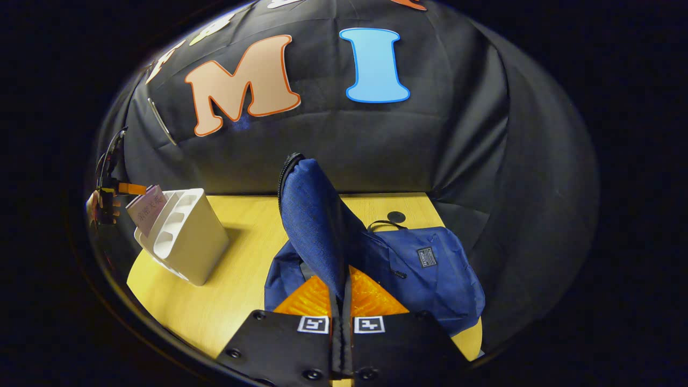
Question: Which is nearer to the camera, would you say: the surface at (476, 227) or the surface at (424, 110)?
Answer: surface at (424, 110)

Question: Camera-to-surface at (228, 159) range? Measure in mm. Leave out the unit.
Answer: 482

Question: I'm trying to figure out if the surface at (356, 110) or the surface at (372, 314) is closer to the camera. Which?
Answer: surface at (372, 314)

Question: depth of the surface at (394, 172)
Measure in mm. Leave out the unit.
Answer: 505

